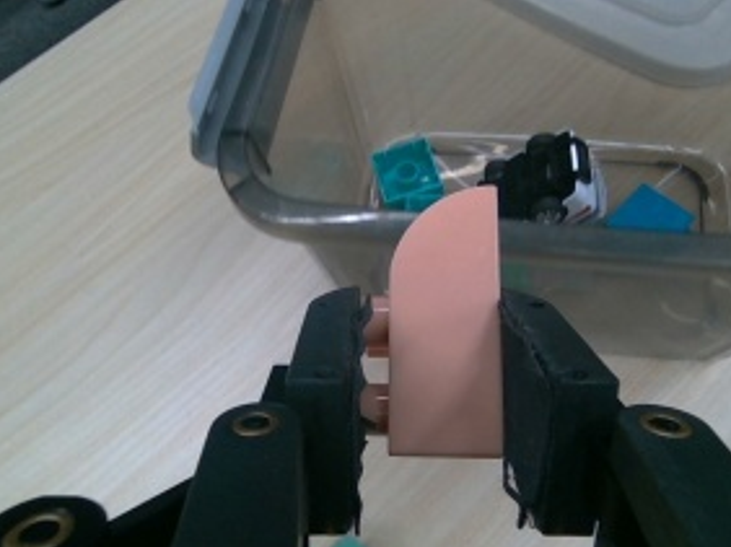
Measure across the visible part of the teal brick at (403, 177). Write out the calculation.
Real size: about 3.5 cm
Opposite edges: (377, 184), (440, 168)
Size in pixels = sqrt((440 - 377)^2 + (184 - 168)^2) = 65 px
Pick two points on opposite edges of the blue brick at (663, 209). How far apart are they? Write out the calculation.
Real size: about 3.3 cm
Opposite edges: (619, 205), (691, 212)
Size in pixels = sqrt((691 - 619)^2 + (212 - 205)^2) = 72 px
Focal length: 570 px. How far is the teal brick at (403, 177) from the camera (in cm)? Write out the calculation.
Distance = focal length * real size / size in pixels = 570 * 3.5 / 65 = 30.7 cm
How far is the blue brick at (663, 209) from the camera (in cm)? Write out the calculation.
Distance = focal length * real size / size in pixels = 570 * 3.3 / 72 = 26.1 cm
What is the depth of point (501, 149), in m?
0.327
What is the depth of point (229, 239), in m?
0.328
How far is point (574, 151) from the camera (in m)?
0.254
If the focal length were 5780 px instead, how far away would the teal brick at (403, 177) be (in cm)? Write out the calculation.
Distance = focal length * real size / size in pixels = 5780 * 3.5 / 65 = 311.2 cm
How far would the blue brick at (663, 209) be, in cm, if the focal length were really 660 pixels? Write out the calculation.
Distance = focal length * real size / size in pixels = 660 * 3.3 / 72 = 30.2 cm
